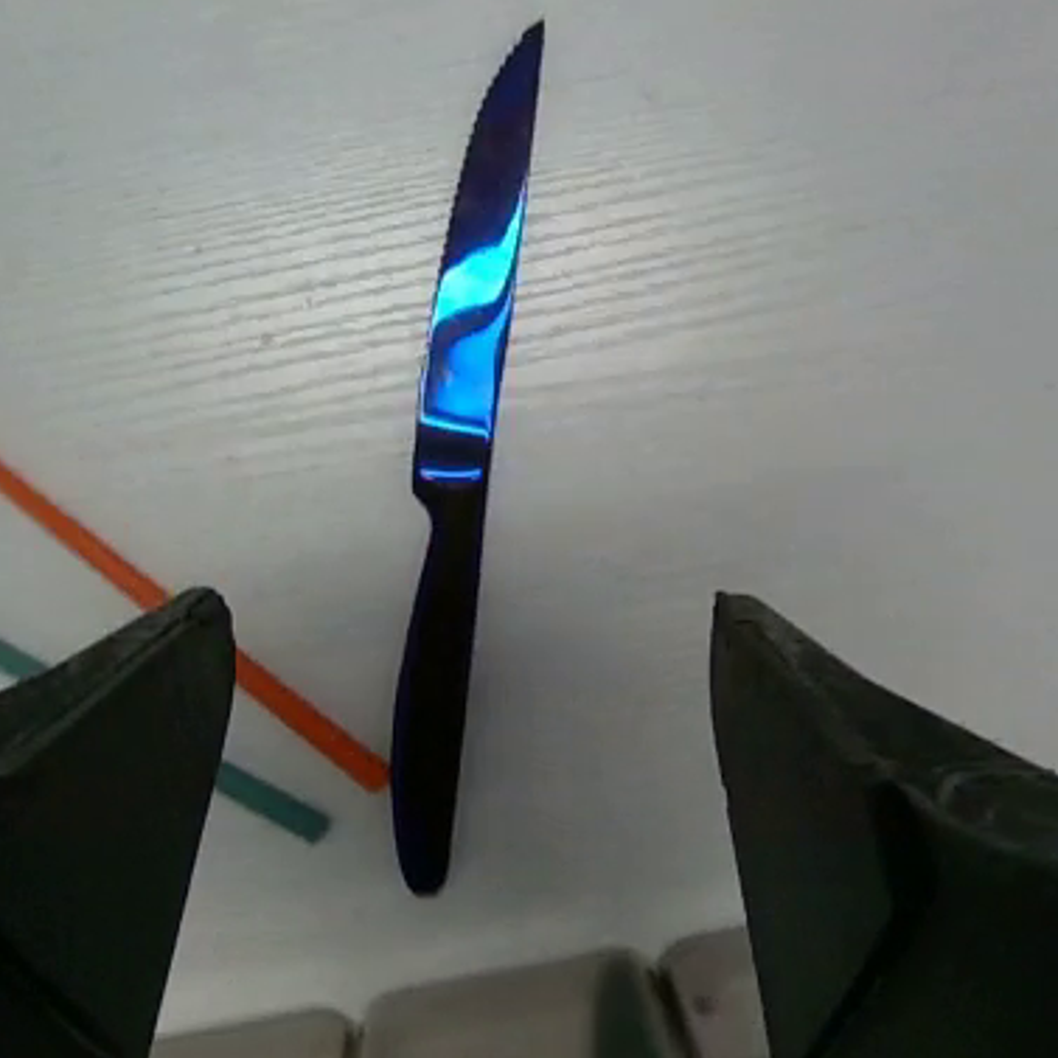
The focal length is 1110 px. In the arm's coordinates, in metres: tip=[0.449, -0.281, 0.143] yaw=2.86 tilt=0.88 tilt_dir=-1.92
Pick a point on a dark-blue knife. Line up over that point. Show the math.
Dark-blue knife: at (456, 453)
Spot straight below the gripper: (449, 555)
Offset right in the image ≈ 0.002 m
Offset up in the image ≈ 0.026 m
Image right, in the arm's axes = (cos(yaw), sin(yaw)) = (cos(2.86), sin(2.86)) = (-0.961, 0.278)
Image up, in the arm's axes = (-sin(yaw), cos(yaw)) = (-0.278, -0.961)
Move = offset right × image right + offset up × image up = 0.002 × (-0.961, 0.278) + 0.026 × (-0.278, -0.961) = (-0.009, -0.024) m
Target = tip + move = (0.449, -0.281) + (-0.009, -0.024) = (0.440, -0.305) m
Length of the move = √((-0.009)² + (-0.024)²) = 0.026 m
Lined up before moving (within 0.02 m)? 0.026 ≥ 0.02, so no
